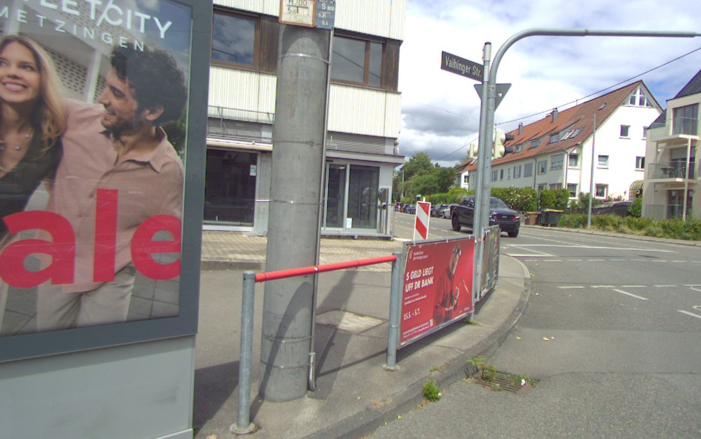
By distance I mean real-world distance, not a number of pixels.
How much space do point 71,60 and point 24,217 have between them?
760mm

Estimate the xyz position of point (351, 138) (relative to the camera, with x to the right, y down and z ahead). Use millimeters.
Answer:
(15, -2397, 14826)

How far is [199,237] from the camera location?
9.13 ft

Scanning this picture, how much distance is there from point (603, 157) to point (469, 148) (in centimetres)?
4329

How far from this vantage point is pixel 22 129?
2194 mm

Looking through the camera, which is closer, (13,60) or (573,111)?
(13,60)

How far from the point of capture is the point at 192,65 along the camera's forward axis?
108 inches

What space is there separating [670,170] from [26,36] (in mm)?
38952

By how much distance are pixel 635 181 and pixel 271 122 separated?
150 ft

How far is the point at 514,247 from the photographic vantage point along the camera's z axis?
633 inches

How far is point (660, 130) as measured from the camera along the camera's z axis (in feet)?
115

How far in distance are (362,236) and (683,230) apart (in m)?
22.9

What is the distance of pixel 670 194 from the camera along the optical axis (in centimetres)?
3398

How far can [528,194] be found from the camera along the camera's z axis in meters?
46.8

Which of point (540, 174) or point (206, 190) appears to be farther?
point (540, 174)

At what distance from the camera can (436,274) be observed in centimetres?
485

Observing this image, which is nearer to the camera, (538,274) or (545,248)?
(538,274)

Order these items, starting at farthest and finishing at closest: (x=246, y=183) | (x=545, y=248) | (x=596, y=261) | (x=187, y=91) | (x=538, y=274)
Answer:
1. (x=246, y=183)
2. (x=545, y=248)
3. (x=596, y=261)
4. (x=538, y=274)
5. (x=187, y=91)

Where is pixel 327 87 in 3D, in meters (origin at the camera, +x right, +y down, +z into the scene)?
(-0.17, -0.95, 3.58)

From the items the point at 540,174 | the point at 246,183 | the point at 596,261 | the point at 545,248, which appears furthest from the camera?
the point at 540,174

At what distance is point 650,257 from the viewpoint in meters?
14.0

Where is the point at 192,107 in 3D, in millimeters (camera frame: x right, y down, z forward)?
(-904, -615, 2729)

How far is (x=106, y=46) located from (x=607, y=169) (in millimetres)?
52760
